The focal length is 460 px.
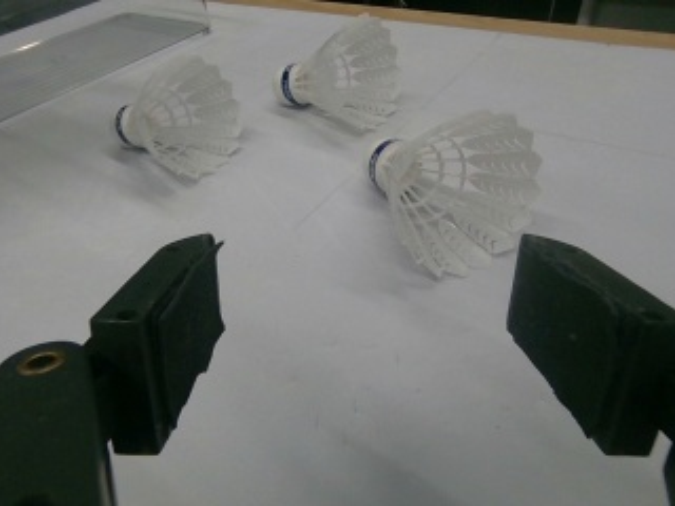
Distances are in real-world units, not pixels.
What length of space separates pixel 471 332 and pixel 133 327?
126 mm

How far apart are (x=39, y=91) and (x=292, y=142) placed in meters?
0.230

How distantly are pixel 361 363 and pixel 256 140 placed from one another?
173 millimetres

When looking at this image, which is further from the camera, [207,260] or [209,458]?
[209,458]

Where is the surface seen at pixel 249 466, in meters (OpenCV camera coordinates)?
(-0.026, 0.065, 0.137)

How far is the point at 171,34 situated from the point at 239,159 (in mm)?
237

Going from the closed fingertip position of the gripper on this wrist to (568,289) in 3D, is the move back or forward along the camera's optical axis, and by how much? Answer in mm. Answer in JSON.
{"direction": "back", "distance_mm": 41}

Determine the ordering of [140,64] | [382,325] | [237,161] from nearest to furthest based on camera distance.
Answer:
[382,325]
[237,161]
[140,64]

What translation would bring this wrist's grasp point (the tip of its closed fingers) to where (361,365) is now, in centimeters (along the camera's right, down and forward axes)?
(0.2, 3.1, 4.7)

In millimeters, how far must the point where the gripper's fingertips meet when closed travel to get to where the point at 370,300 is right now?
69

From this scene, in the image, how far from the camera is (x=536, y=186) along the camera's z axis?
184mm

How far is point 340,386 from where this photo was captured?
15.4 centimetres

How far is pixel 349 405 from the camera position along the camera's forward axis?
0.149 m

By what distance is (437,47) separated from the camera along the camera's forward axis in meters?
0.365

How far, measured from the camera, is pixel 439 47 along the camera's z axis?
365 mm

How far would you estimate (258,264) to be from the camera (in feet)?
0.657

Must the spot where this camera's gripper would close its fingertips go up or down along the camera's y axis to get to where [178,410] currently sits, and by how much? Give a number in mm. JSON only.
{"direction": "down", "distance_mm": 19}

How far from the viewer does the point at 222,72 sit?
1.196ft

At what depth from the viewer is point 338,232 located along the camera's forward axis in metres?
0.212

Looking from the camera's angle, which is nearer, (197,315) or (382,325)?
(197,315)

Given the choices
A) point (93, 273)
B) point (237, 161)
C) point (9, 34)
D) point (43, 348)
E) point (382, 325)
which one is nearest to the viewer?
point (43, 348)

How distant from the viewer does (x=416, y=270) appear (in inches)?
7.49

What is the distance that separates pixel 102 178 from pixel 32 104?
0.472 ft

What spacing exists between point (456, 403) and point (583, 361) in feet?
0.273

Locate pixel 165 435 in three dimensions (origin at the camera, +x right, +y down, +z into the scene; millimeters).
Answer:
(-29, 31, 77)

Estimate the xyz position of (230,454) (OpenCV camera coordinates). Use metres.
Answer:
(-0.033, 0.062, 0.140)

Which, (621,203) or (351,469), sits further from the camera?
(621,203)
